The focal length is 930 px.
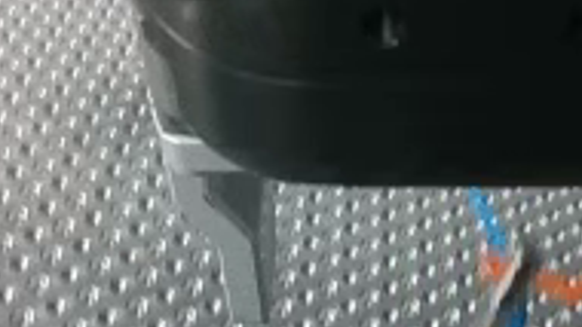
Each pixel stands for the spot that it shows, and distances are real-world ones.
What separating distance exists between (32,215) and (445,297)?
19.3cm

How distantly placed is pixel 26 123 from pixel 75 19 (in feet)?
0.388

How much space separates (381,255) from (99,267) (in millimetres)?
137

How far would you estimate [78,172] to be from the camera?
45.5 centimetres

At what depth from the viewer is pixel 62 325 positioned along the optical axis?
0.371 meters

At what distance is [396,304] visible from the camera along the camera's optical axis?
16.84 inches

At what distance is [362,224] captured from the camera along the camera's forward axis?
47.5 cm

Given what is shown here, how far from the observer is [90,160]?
46.5cm

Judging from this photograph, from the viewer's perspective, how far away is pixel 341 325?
40.9 centimetres

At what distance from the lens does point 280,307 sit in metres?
0.408

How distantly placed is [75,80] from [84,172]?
0.082 meters

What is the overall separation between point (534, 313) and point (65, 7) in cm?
33.5

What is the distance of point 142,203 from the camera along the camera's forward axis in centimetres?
44.9

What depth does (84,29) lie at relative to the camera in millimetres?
570

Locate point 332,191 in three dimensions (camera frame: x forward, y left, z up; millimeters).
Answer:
(493, -22, -15)

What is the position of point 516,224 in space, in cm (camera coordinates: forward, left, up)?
(50.9, -12.5, -3.4)

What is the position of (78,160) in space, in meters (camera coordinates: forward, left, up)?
(0.463, 0.103, 0.001)
